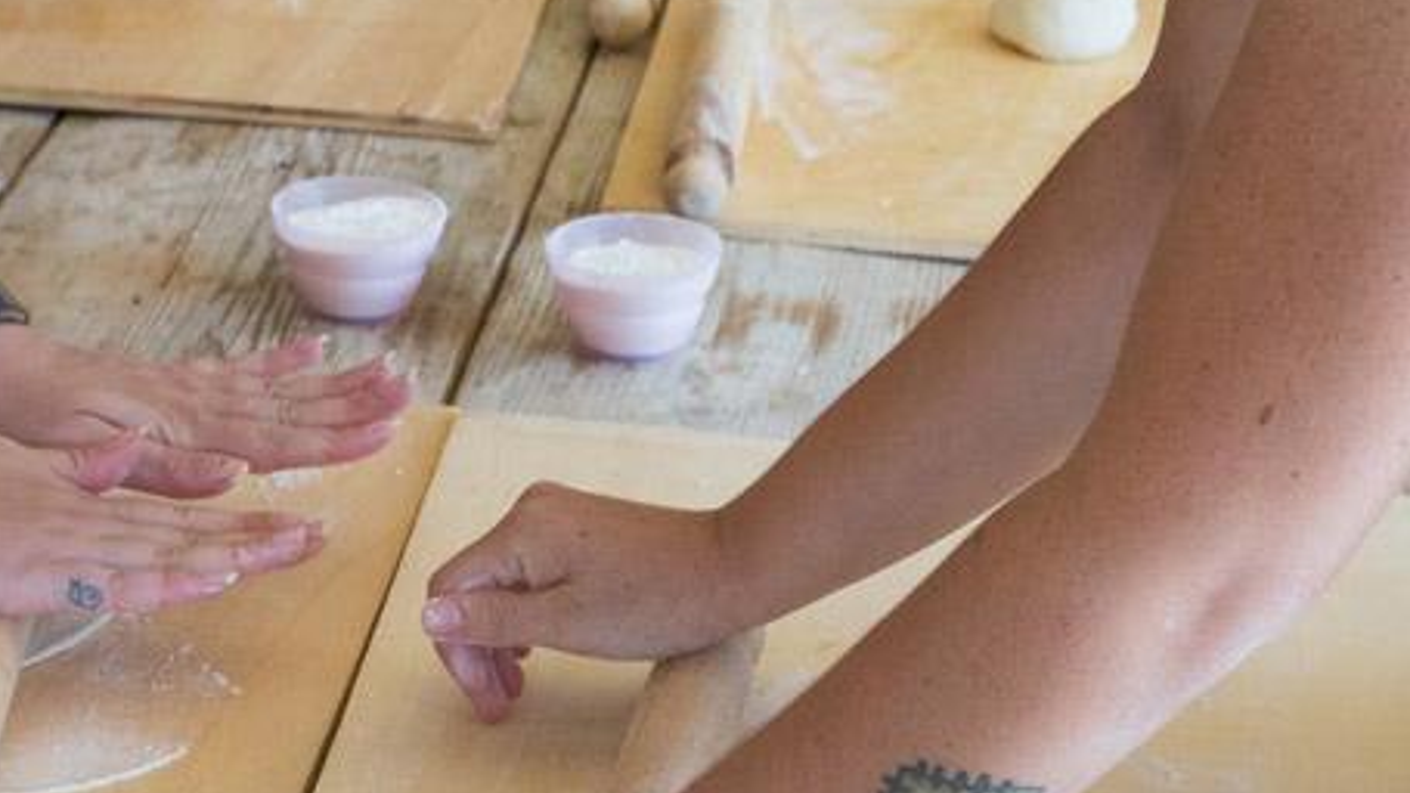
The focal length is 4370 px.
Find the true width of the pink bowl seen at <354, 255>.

Roughly 0.08 metres.

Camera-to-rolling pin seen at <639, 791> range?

Roughly 1.68 metres.

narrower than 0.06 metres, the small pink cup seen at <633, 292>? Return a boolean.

False

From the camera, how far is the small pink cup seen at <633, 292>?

Roughly 2.01 metres.

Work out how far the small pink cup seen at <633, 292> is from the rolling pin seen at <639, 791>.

Roughly 0.39 metres.

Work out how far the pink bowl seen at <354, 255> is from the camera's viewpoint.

Roughly 2.05 metres.

